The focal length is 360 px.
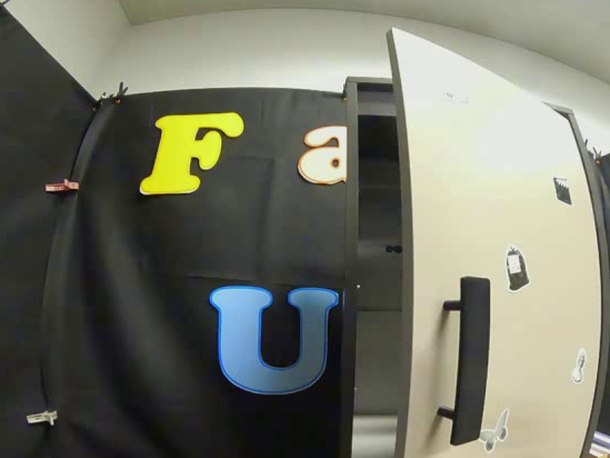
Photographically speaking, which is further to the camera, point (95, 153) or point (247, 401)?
point (95, 153)

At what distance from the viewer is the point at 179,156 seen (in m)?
0.988

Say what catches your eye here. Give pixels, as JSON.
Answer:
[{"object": "tall dark cabinet", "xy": [371, 341]}]

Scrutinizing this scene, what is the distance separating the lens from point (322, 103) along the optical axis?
43.29 inches

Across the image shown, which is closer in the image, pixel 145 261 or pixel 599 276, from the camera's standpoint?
pixel 599 276

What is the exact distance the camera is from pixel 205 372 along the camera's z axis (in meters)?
0.792

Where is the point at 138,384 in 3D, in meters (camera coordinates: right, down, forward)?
(-0.449, 0.434, 0.775)

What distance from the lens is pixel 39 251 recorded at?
79.0 cm

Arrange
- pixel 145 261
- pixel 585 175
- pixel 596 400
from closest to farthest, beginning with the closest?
pixel 596 400
pixel 585 175
pixel 145 261

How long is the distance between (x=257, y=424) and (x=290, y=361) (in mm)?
207

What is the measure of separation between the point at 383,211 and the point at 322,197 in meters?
0.261

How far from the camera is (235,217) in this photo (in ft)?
3.046

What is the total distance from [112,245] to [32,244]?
0.242 meters

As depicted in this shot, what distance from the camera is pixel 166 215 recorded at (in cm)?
92.3

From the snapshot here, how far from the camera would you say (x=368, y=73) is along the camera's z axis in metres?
1.145

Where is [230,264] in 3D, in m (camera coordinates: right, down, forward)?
(-0.189, 0.096, 0.883)

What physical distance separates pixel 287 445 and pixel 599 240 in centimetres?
85.0

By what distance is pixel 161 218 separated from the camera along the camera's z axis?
919 mm
